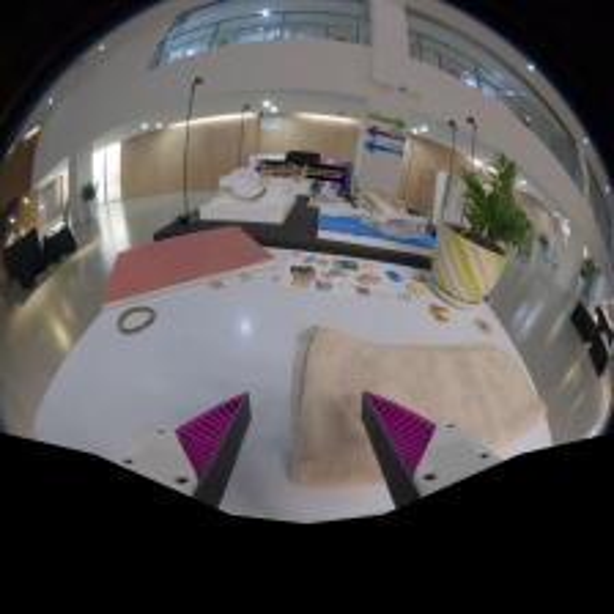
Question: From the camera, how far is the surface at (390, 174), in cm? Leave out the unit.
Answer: 296.0

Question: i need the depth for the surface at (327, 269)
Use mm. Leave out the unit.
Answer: 507

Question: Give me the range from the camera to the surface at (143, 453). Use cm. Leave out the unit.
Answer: 6.7

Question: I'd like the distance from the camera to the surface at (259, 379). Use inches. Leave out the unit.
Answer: 10.6

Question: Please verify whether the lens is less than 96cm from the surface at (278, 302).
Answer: yes

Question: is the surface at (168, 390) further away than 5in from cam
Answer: yes

